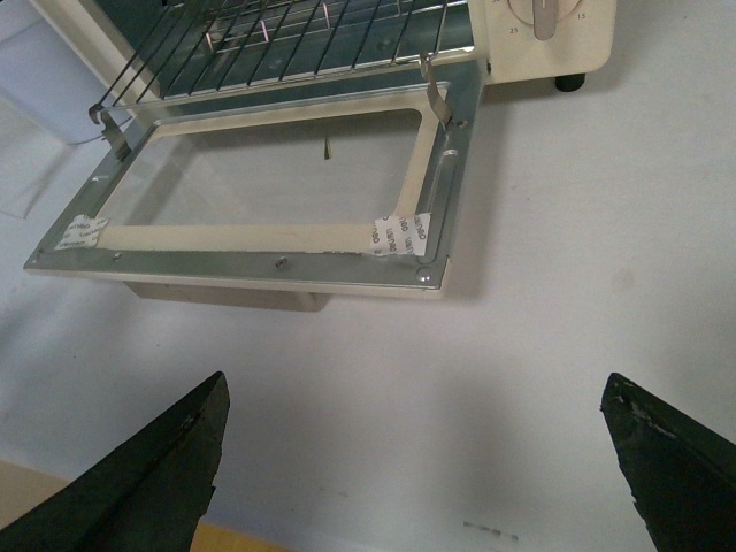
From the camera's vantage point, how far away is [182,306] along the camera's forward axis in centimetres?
28.6

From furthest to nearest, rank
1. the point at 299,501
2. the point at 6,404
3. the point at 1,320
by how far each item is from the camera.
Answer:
the point at 1,320, the point at 6,404, the point at 299,501

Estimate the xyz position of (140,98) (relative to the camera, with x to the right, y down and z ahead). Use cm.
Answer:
(-17.5, -14.1, 35.0)

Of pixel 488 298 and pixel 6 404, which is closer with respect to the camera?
pixel 488 298

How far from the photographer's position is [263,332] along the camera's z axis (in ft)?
0.83

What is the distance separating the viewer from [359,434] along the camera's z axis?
0.675ft

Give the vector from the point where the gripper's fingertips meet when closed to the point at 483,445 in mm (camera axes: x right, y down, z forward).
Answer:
(39, 44, 86)

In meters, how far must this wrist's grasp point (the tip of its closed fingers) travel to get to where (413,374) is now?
0.12

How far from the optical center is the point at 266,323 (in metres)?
0.26

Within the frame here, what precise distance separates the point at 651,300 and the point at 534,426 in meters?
0.08

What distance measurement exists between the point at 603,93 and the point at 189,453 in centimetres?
29.1

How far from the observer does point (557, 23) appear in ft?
0.75

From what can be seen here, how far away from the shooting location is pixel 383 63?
0.28 metres

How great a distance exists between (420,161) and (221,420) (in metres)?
0.17

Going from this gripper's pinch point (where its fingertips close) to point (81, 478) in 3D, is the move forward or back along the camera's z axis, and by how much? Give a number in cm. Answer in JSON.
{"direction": "back", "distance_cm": 3.3}

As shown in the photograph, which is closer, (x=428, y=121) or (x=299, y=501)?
(x=299, y=501)

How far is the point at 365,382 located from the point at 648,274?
0.14 m

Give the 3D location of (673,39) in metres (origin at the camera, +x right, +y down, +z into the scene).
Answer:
(0.185, -0.147, 0.275)

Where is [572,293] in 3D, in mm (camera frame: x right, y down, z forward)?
(94, 6, 210)

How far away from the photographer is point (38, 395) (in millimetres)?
287

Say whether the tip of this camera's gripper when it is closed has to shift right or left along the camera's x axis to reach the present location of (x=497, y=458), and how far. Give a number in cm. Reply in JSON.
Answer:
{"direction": "right", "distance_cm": 4.4}

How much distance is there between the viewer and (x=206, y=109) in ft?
1.08

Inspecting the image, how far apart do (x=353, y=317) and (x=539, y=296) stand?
0.304 ft

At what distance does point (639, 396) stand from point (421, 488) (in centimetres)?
11.9

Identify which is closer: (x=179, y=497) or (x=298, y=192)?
(x=179, y=497)

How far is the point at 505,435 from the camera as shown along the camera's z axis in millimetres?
186

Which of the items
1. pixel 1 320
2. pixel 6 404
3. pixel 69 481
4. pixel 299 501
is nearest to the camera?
pixel 299 501
